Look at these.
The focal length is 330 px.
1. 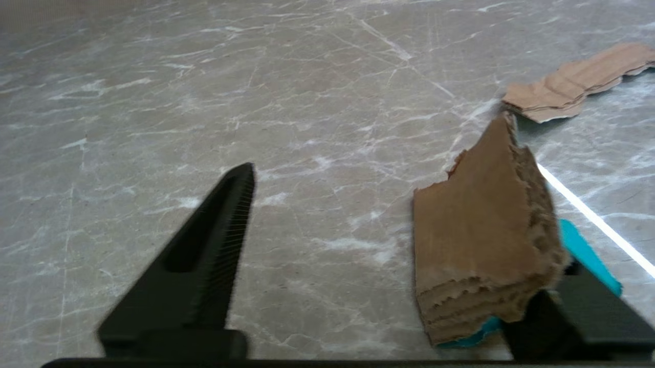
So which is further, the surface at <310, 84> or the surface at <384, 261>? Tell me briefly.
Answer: The farther one is the surface at <310, 84>.
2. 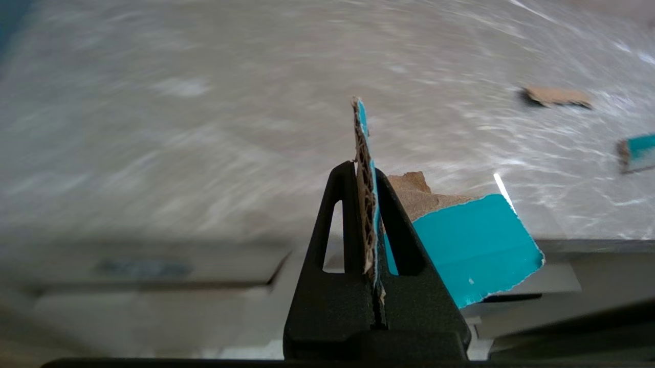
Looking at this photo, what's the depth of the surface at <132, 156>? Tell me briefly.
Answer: The camera is 10.3 in from the surface at <132, 156>.
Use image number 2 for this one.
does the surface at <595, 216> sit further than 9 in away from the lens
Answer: yes
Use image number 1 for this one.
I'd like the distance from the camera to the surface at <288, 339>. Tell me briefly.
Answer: About 5.8 in from the camera.
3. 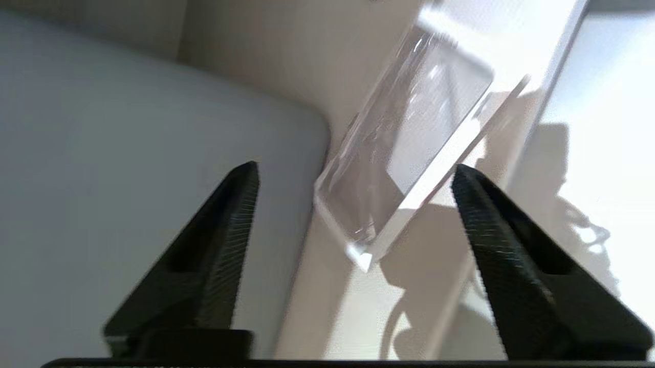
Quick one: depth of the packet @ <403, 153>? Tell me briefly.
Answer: I'd estimate 9.1 in.
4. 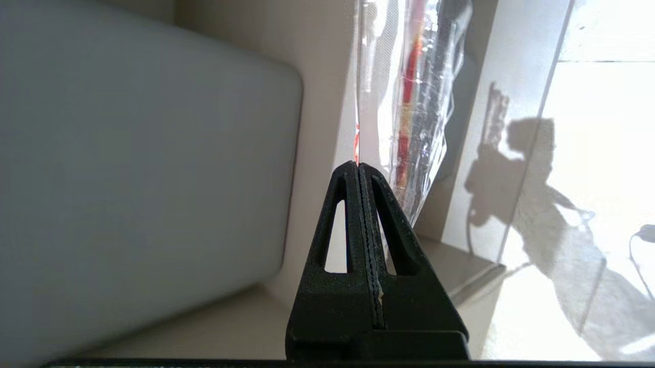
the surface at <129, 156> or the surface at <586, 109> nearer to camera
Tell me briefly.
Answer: That's the surface at <129, 156>.
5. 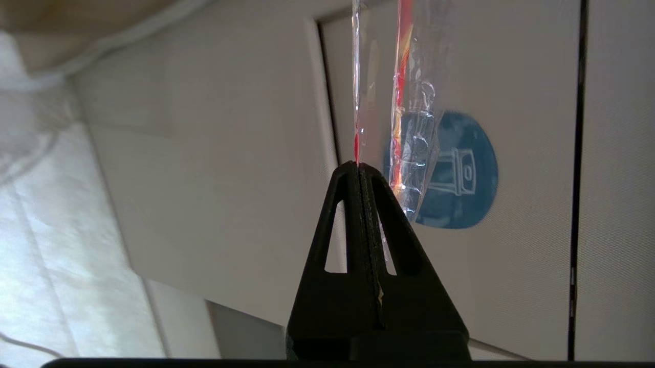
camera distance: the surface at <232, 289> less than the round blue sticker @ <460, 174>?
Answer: no
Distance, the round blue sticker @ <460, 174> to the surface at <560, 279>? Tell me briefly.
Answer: I'd say 4.0 in.
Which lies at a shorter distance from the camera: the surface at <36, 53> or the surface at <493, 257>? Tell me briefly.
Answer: The nearer one is the surface at <493, 257>.
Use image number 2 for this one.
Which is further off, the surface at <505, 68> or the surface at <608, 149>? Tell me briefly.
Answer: The surface at <505, 68>.
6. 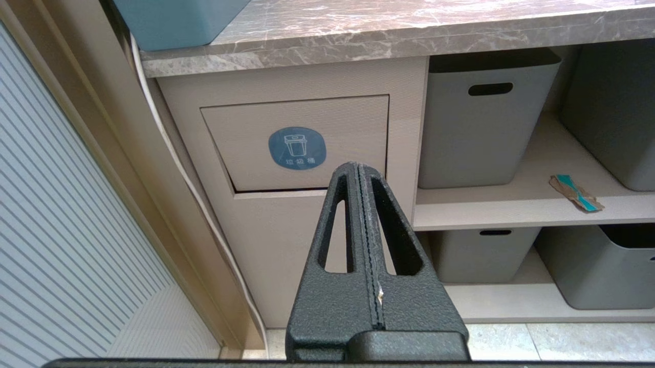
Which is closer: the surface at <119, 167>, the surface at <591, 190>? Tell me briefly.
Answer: The surface at <119, 167> is nearer.
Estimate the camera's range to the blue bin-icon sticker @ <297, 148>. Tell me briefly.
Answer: Approximately 23.2 in.
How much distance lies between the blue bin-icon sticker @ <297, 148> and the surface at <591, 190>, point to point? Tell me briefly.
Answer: About 26.5 in.
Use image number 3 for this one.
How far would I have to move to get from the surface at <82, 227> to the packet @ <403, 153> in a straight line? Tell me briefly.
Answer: Just about 7.5 in.
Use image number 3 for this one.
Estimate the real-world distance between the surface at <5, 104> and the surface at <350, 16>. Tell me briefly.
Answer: Around 9.0 in, point to point.
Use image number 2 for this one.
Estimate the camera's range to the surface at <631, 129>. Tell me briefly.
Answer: The camera is 17.8 in from the surface at <631, 129>.
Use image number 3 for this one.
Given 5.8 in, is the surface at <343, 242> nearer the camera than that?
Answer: no
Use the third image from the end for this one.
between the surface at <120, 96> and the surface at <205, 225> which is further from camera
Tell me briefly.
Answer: The surface at <205, 225> is more distant.
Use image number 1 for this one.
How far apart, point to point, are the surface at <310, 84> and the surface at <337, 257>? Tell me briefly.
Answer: Estimated: 6.7 in.
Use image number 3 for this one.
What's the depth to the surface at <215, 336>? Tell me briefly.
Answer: Its depth is about 2.5 in.
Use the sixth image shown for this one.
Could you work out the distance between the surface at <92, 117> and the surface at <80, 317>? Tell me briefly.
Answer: About 10.8 in.
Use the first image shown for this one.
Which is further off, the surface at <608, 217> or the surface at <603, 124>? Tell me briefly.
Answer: The surface at <603, 124>, by depth.
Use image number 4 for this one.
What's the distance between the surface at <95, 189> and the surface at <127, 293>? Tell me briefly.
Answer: Roughly 3.4 in in a straight line.
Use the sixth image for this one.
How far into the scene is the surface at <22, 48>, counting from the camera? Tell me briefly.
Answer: Around 14.4 in.
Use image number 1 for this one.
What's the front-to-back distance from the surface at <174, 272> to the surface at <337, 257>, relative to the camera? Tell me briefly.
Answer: By about 3.7 in.
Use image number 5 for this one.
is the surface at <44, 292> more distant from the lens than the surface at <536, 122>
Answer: yes
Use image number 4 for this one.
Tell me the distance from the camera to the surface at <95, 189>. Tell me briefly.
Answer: Approximately 8.9 in.
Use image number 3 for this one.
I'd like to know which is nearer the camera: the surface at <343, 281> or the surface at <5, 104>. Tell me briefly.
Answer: Pretty sure it's the surface at <5, 104>.
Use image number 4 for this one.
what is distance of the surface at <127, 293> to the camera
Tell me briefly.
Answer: The surface at <127, 293> sits about 10.0 in away.
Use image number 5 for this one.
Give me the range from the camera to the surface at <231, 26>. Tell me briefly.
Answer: Looks like 12.9 in.
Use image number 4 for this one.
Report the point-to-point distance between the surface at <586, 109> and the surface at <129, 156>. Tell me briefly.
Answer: About 26.3 in apart.
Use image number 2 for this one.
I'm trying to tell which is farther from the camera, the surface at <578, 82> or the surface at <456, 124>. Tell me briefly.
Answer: The surface at <578, 82> lies farther out.
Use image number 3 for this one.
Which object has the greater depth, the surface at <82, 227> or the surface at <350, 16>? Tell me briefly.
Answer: The surface at <350, 16>, I'd say.
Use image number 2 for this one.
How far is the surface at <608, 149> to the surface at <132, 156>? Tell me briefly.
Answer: My estimate is 20.7 in.
